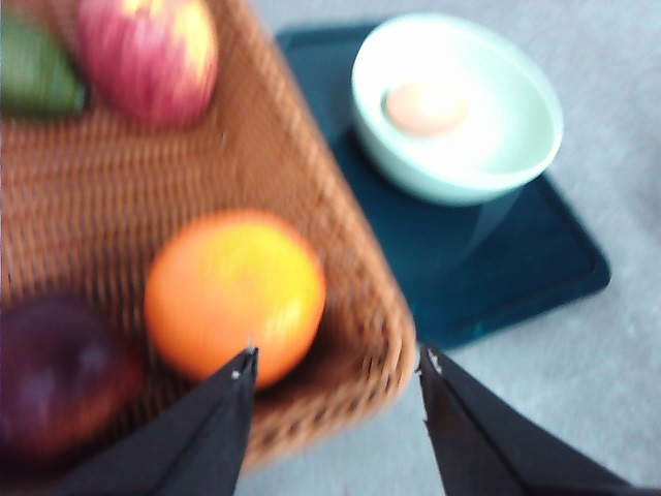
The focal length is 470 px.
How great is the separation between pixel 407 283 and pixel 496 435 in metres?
0.21

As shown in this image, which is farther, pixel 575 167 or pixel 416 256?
pixel 575 167

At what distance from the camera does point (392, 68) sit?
0.33 metres

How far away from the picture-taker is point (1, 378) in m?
0.15

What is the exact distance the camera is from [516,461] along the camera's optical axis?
0.07 meters

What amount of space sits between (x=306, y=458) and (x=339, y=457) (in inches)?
0.66

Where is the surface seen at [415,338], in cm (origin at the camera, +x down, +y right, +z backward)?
(5.3, 4.2, -27.4)

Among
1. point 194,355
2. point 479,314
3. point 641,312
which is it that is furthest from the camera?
point 641,312

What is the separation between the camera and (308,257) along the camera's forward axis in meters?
0.21

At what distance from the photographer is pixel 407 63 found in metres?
0.33

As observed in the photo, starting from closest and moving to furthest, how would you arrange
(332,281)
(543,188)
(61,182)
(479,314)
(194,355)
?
(194,355)
(332,281)
(61,182)
(479,314)
(543,188)

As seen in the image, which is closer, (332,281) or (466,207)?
(332,281)

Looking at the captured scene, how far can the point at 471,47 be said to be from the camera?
0.34 m

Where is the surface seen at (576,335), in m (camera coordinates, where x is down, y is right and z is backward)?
(0.057, 0.151, -0.306)

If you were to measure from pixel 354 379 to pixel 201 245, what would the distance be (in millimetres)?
86

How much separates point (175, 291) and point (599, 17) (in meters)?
0.54

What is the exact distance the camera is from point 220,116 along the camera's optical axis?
29.4 cm

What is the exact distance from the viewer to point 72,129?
0.27m

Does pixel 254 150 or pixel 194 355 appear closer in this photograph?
pixel 194 355

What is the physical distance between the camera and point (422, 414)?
25.6 cm

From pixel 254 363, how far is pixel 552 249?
274mm

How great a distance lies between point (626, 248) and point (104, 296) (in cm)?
35.3

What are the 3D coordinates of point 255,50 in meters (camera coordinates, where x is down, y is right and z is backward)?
(-0.112, -0.050, -0.267)
